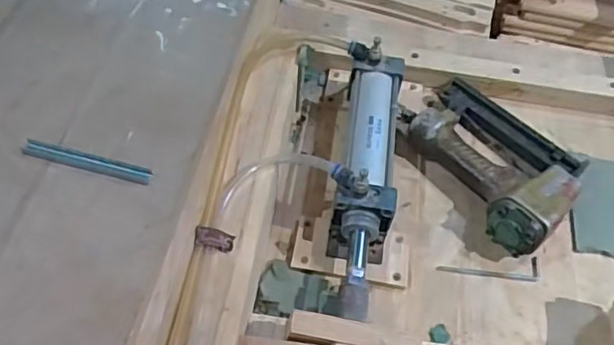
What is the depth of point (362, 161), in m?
0.583
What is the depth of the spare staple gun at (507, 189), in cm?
66.9
